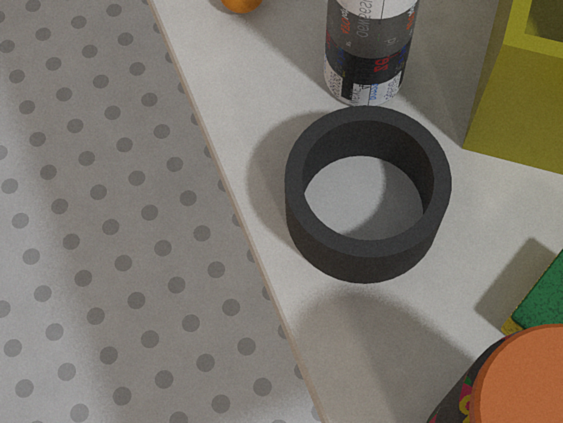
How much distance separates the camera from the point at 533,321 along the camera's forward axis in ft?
1.573

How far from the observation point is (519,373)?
349mm

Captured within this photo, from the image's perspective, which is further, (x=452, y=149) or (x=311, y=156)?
(x=452, y=149)

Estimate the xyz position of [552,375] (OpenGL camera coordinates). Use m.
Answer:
(0.109, -0.066, -0.348)

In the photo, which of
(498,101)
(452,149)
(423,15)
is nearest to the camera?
(498,101)

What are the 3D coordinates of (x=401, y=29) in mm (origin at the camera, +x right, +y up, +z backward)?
(68, 103, -492)

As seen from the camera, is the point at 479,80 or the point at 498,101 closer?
the point at 498,101

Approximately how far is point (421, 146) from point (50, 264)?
0.817 metres

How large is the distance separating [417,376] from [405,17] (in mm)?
205

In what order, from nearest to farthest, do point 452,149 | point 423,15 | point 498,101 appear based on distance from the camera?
point 498,101, point 452,149, point 423,15

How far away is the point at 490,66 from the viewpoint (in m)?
0.491

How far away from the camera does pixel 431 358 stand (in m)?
0.505

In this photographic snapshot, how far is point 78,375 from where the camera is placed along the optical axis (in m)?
1.145

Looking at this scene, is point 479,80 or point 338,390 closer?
point 338,390

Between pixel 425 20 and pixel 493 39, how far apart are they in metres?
0.070

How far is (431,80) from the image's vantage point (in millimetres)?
577

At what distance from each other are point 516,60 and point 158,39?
3.159ft

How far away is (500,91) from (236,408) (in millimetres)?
739

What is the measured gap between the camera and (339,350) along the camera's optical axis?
0.508 m

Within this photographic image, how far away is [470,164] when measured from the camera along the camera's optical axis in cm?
55.3

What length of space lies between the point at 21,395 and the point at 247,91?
0.720 meters

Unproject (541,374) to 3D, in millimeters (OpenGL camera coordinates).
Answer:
(105, -66, -349)

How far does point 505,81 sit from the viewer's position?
0.476 metres
